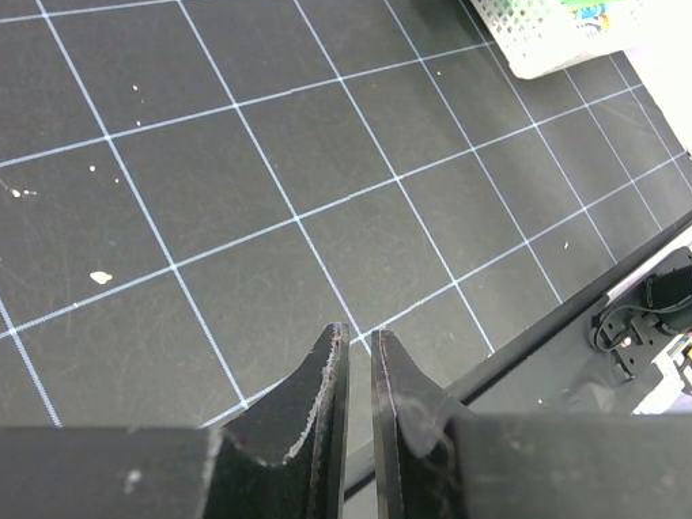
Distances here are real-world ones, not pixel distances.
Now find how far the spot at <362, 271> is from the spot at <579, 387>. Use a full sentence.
A straight line from the spot at <579, 387> to the spot at <362, 271> would be 23.9 cm long.
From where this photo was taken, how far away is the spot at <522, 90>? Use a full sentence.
The scene depth at the spot at <522, 90> is 60.1 cm.
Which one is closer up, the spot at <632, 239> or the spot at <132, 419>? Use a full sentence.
In this photo, of the spot at <632, 239> and the spot at <132, 419>, the one closer to the camera is the spot at <132, 419>.
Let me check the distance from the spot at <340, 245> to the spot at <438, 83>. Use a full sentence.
The actual distance between the spot at <340, 245> and the spot at <438, 83> is close to 22.4 cm.
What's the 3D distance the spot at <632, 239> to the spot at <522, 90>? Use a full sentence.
The estimated distance from the spot at <522, 90> to the spot at <632, 239> is 21.2 cm.
